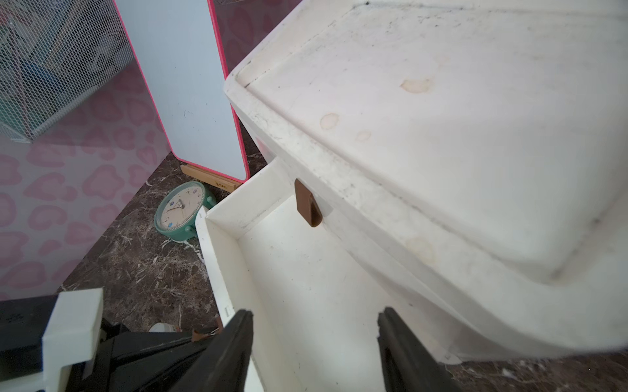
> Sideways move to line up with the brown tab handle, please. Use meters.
0.004 left
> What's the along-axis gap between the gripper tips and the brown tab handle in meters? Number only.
0.080
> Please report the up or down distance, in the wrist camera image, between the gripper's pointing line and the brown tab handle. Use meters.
0.007 up
